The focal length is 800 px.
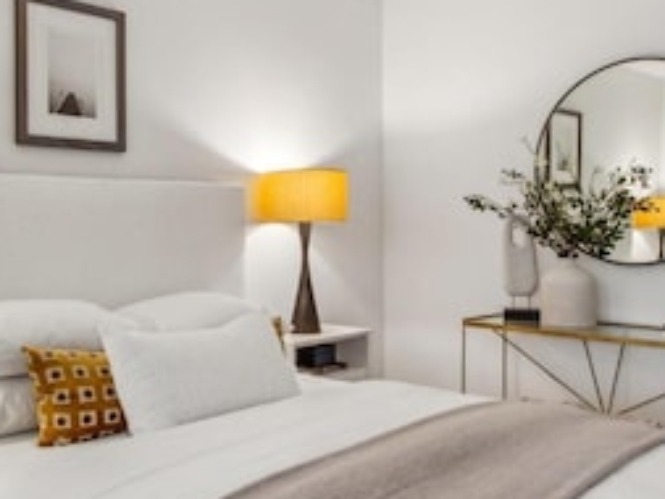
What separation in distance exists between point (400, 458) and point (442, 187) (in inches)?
97.8

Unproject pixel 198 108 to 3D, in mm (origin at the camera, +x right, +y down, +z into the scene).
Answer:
(-589, -613, 3436)

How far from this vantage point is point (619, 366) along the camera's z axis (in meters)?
3.56

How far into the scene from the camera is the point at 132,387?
216 centimetres

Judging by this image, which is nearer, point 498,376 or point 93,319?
point 93,319

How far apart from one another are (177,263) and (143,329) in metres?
0.57

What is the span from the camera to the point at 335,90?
13.4 ft

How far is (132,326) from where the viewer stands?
8.39 feet

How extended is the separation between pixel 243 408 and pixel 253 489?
73 centimetres

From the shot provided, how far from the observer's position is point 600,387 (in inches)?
142

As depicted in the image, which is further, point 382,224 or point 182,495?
point 382,224

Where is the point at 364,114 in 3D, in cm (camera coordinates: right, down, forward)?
(16, -72, 427)

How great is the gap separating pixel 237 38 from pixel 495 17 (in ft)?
4.13

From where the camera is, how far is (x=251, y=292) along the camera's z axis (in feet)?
12.1

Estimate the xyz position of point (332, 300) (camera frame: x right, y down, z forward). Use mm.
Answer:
(-11, 255, 4063)

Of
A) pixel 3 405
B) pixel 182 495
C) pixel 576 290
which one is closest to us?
pixel 182 495

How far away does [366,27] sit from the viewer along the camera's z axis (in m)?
4.27

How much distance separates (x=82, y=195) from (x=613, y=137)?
7.33 feet

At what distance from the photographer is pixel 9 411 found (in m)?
2.19

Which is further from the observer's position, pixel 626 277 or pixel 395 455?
pixel 626 277

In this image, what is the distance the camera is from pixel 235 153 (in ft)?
11.8

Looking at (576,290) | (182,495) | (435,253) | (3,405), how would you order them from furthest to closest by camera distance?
(435,253), (576,290), (3,405), (182,495)

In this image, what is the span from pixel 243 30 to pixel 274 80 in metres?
0.28
